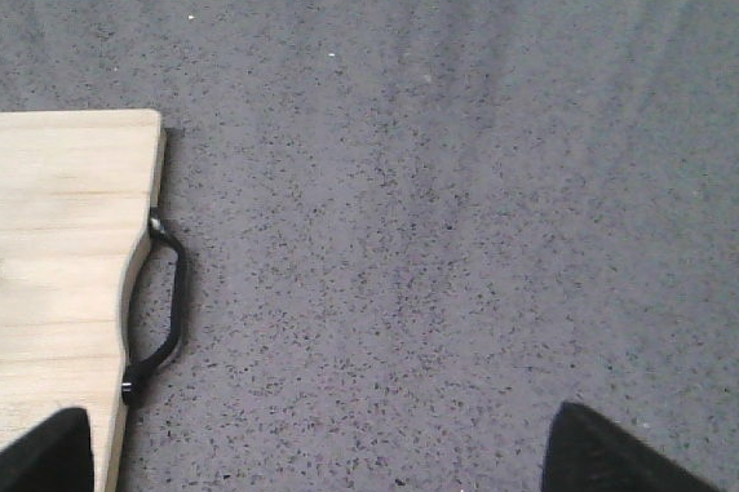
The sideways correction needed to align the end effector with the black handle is 8.4 cm left.
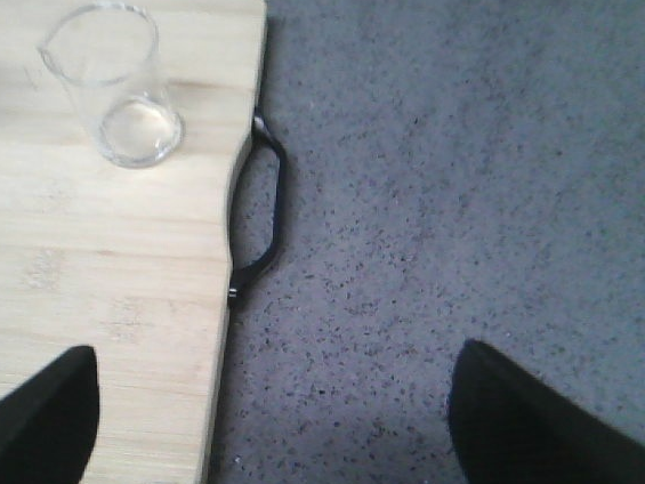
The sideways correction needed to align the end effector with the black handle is 0.9 cm left.
